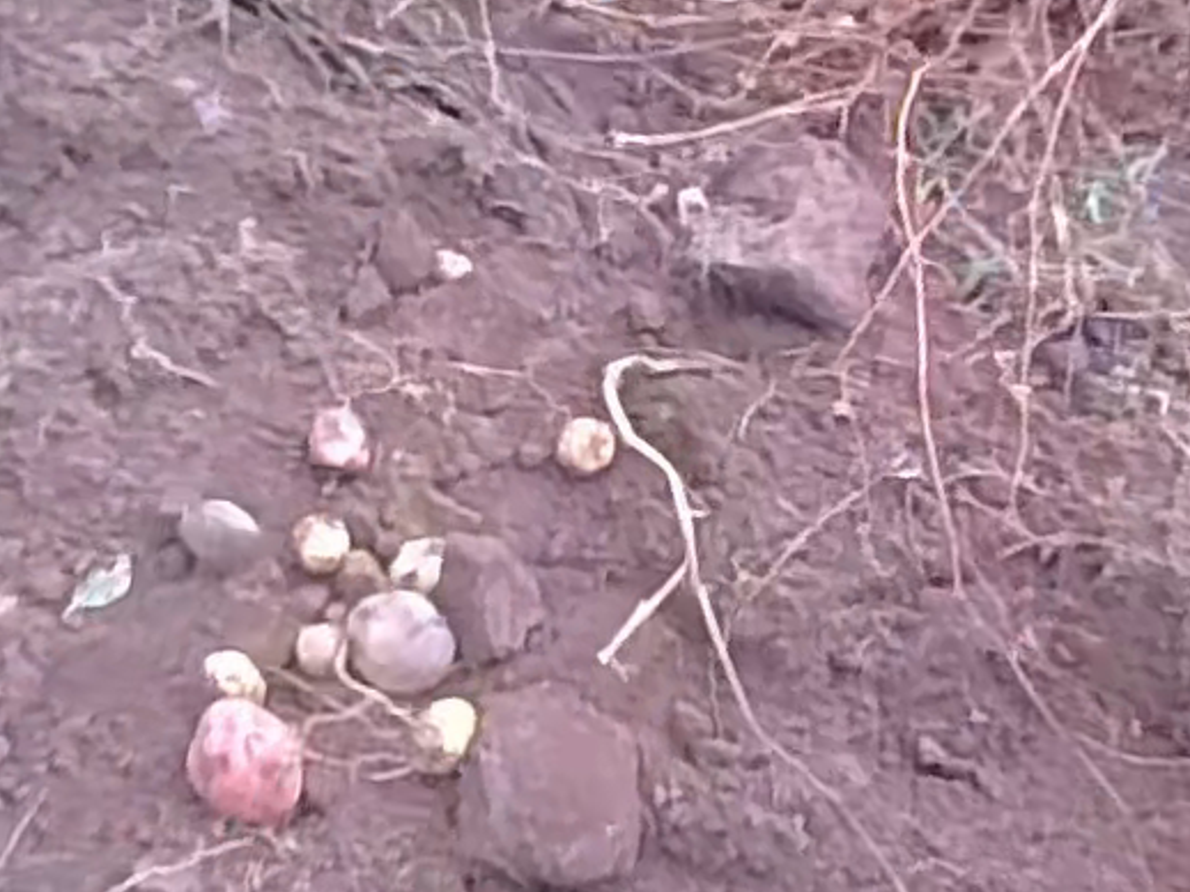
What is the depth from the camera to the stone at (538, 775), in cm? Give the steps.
Edges: (554, 683), (554, 891)
Physical size parallel to the image plane ≈ 10.6 cm
Size in the image = 891 − 683 = 208 px
Focal length ≈ 1440 px
Distance = focal length × physical size / size in the image = 1440 × 10.6 / 208 = 73.4 cm
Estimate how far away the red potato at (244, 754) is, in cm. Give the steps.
Edges: (246, 699), (246, 826)
Physical size parallel to the image plane ≈ 6.4 cm
Size in the image = 826 − 699 = 127 px
Distance = focal length × physical size / size in the image = 1440 × 6.4 / 127 = 72.6 cm
